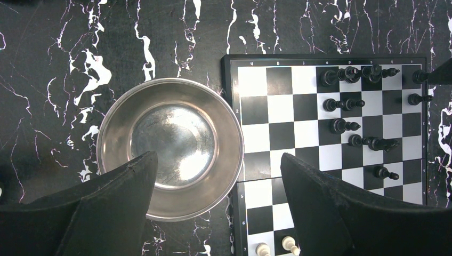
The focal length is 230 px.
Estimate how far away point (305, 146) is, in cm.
27.6
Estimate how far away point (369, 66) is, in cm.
28.7
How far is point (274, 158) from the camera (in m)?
0.268
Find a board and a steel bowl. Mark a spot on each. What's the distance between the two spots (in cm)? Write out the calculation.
Board: pixel (276, 94), depth ≈ 26.5 cm
Steel bowl: pixel (170, 117), depth ≈ 25.3 cm
Gap across the image ≈ 12.2 cm
Depth gap = 26.5 - 25.3 = 1.2 cm
Distance = √(gap across the image² + depth gap²) = √(12.2² + 1.2²) = 12.3 cm
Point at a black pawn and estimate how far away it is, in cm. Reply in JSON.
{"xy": [416, 98], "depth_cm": 29.6}
